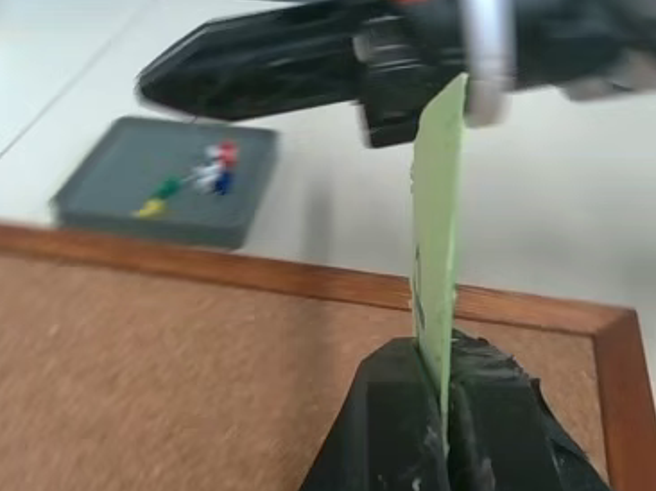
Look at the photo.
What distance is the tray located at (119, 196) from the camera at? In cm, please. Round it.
Around 35 cm.
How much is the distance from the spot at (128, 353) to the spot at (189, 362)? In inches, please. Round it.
Around 1 in.
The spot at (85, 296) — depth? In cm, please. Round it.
Approximately 28 cm.
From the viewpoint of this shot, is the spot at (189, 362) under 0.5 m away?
yes
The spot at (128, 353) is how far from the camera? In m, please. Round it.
The spot at (128, 353) sits about 0.25 m away.
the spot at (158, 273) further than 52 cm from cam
no
